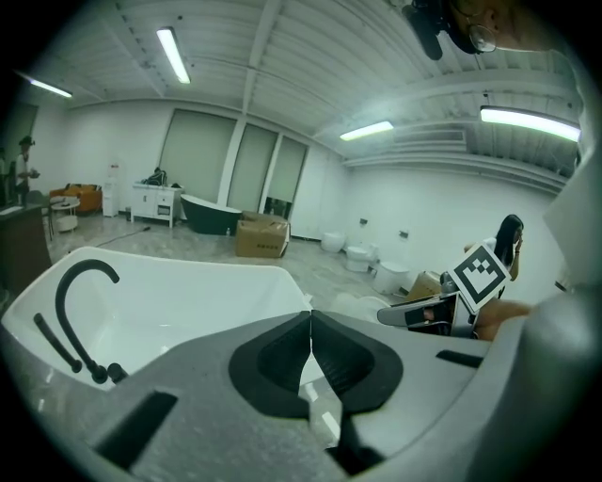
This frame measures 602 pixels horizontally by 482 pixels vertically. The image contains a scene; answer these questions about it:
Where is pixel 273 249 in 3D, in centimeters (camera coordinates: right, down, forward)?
(-53.2, 11.3, 229.2)

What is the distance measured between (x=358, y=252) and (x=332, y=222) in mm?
1751

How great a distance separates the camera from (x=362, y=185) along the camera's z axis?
3.554 meters

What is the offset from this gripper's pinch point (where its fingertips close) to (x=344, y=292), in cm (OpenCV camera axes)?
(55.5, 67.2, 184.5)

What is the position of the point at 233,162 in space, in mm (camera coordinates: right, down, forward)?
(-1661, -1844, 2832)

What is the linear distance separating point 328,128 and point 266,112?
1444mm

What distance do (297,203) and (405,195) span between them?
2.601m

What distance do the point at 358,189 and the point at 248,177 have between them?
9.510ft

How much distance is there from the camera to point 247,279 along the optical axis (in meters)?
0.869

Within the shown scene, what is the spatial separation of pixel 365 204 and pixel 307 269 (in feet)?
7.730

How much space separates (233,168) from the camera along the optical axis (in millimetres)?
2948

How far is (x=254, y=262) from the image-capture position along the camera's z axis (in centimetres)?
208.1

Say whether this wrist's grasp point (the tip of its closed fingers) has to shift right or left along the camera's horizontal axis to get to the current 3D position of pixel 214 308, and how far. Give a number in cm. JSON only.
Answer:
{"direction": "left", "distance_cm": 59.5}

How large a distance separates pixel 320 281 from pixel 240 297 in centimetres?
142.5

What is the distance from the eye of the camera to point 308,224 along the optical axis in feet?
13.278

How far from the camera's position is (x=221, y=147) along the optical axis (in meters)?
2.633

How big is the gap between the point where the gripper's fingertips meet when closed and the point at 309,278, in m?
2.054

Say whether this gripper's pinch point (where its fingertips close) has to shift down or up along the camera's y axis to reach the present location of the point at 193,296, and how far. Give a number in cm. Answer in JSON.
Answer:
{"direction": "down", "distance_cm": 27.7}

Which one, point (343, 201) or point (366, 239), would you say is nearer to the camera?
point (366, 239)

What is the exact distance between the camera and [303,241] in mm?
3986

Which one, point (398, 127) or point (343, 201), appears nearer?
point (398, 127)

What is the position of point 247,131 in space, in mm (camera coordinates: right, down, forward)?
(-1377, -2641, 2748)

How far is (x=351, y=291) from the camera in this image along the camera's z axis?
2.024 m

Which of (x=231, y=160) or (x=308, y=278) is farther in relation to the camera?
(x=231, y=160)

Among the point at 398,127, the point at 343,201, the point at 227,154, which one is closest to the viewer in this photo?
the point at 398,127

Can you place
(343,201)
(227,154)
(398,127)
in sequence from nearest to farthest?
1. (398,127)
2. (227,154)
3. (343,201)

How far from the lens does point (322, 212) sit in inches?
160.02
